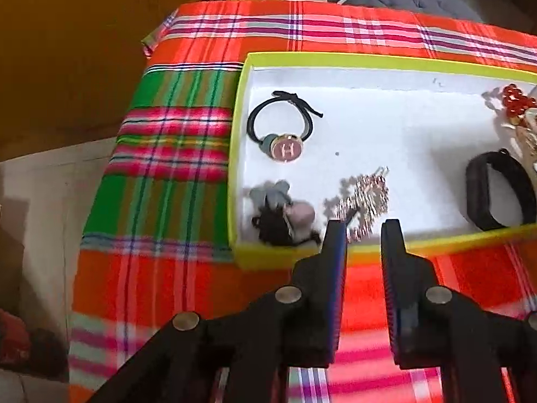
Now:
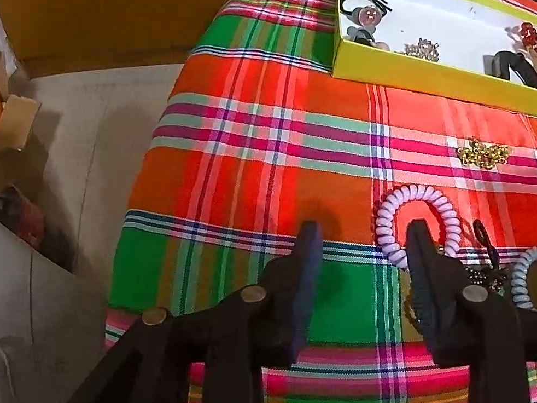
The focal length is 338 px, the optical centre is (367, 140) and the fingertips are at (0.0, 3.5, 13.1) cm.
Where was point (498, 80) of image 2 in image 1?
[478, 233]
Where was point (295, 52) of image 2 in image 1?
[191, 233]
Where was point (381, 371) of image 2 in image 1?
out of view
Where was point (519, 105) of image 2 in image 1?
[503, 241]
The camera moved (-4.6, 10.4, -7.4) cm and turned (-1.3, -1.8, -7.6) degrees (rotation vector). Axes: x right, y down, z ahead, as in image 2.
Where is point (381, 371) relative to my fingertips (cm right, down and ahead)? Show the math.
In image 1: out of view, so can't triangulate
Depth ~ 13.4 cm
Right of the camera ~ 0.7 cm
Down from the camera ~ 11.0 cm
From the fingertips = (right, down, depth) - fingertips = (0.7, 11.0, 13.4) - (0.0, 3.5, 13.1) = (0.7, 7.5, 0.3) cm
Between the fingers? no
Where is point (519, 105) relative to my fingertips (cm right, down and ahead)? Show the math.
In image 1: (503, 241)
Lens distortion: too large to triangulate
Depth ~ 27.4 cm
Right of the camera ~ 13.3 cm
Down from the camera ~ -3.1 cm
From the fingertips = (right, down, depth) - fingertips = (13.3, -3.1, 27.4) - (0.0, 3.5, 13.1) = (13.3, -6.6, 14.3) cm
Between the fingers? no
